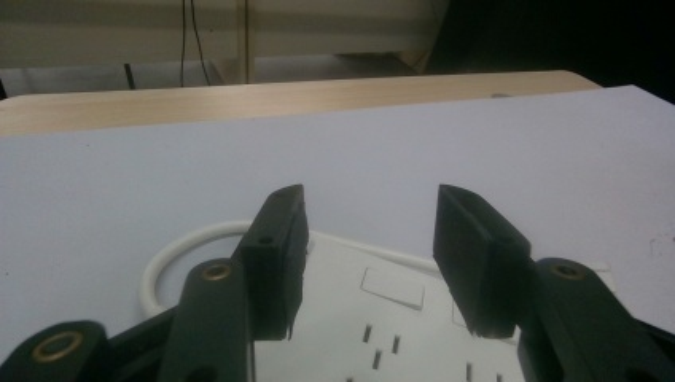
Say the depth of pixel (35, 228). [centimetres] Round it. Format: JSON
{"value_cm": 19}
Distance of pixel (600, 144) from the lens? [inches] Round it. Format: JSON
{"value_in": 15}
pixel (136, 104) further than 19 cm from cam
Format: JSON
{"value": true}
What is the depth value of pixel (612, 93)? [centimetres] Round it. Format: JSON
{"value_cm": 50}
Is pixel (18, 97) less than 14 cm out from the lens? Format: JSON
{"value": false}
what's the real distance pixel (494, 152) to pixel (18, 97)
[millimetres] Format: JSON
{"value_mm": 429}
